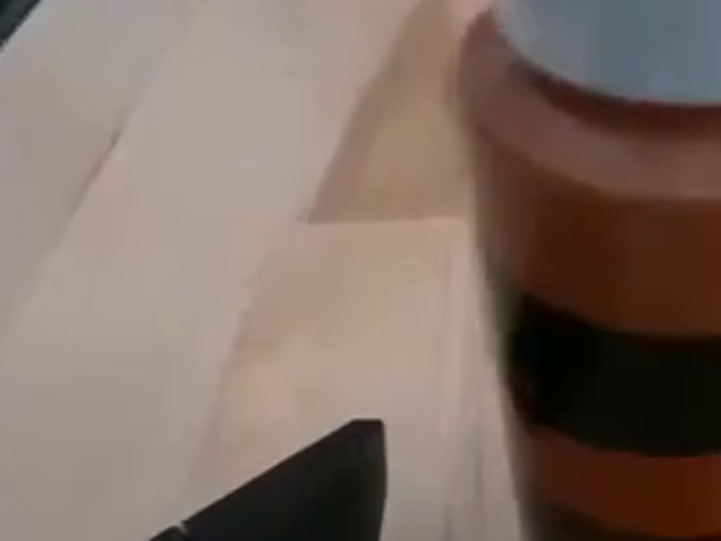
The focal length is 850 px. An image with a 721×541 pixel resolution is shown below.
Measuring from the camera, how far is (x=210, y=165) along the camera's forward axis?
200 millimetres

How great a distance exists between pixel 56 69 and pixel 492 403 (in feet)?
0.56

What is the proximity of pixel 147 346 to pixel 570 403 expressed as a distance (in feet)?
0.35

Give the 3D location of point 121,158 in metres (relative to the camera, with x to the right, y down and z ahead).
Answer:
(-0.053, -0.026, 0.210)

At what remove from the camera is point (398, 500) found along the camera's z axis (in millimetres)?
124

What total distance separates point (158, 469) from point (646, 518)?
0.287ft

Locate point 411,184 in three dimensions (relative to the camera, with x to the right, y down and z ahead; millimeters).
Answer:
(11, -18, 180)

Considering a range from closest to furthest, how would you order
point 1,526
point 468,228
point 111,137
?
point 1,526 < point 468,228 < point 111,137

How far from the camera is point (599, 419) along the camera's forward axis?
6.8cm

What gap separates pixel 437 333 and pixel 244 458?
0.123 ft

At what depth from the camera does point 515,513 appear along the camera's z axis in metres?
0.12

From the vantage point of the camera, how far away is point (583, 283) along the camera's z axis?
5.9cm

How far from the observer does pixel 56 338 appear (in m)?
0.17

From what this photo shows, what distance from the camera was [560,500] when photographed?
8.0cm

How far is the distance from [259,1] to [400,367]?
15.4 cm

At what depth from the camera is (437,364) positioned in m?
0.14

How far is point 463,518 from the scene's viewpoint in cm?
11.9

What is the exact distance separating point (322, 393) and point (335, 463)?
0.175ft

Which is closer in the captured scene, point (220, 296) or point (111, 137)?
point (220, 296)

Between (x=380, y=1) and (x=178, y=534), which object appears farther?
(x=380, y=1)

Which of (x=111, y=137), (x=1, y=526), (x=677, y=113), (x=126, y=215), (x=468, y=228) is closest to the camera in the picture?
(x=677, y=113)

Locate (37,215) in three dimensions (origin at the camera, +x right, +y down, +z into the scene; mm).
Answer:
(-67, -11, 200)
